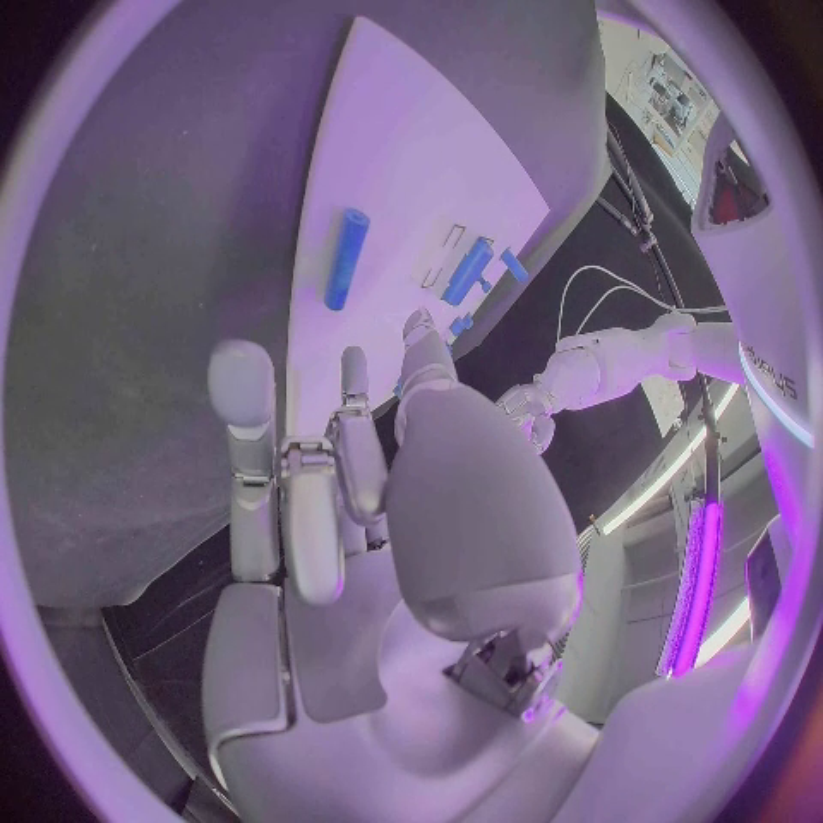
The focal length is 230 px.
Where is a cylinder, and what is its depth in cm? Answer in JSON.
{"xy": [348, 256], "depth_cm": 10.9}
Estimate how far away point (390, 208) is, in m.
0.118
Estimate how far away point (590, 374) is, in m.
0.323
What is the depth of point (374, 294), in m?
0.176
